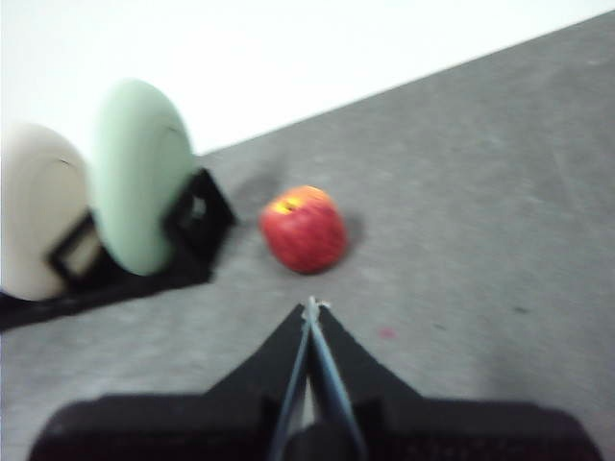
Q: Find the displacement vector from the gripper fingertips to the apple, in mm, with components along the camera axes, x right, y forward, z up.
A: (-11, 229, 29)
